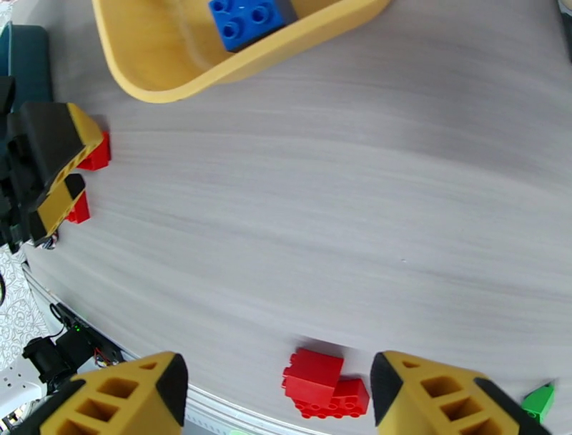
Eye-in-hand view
farther from camera: pixel x=135, y=197 or pixel x=492, y=60?
pixel x=135, y=197
what depth is pixel x=218, y=44 at
(in cm) Digits only.
15.9
How far does pixel x=464, y=242 lie from the point of view of this shot? (in cm) Digits only.
15.3
Distance of pixel x=477, y=236 from the lens? (in cm) Digits only.
14.9
Are the camera and pixel x=210, y=172 separated by more than 9 cm? True or false?
True
What's the camera depth reading for pixel x=155, y=117? (in cm) Digits only.
20.0
What's the length of the vector from pixel x=155, y=117 to pixel x=218, y=44? (in cm) Digits only.
7.6
